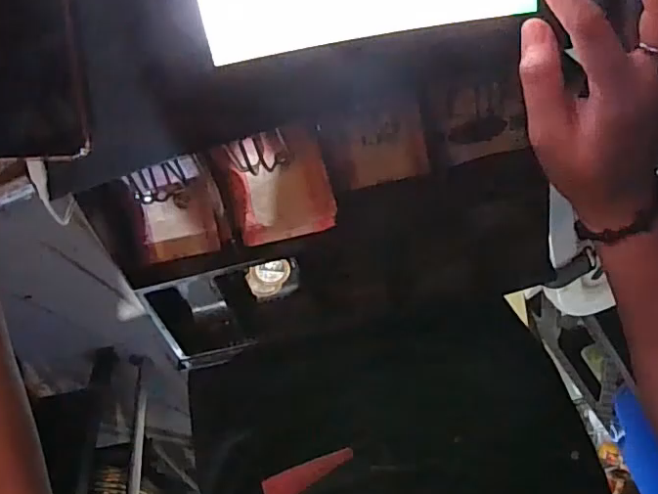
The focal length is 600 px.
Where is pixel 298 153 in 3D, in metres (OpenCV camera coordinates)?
(-0.021, -0.063, 0.406)

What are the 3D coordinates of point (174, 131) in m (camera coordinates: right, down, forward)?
(-0.084, -0.061, 0.313)

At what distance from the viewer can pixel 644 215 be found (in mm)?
286

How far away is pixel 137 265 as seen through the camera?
435 millimetres

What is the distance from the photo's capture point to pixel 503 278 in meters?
0.45

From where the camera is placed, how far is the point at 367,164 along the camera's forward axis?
413 mm

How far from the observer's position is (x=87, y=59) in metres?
0.28

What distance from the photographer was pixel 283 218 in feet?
1.35

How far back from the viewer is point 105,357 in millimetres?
1433

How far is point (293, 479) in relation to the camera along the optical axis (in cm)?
39.3

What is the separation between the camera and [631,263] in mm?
296

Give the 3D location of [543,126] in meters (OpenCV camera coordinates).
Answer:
(0.101, -0.056, 0.266)
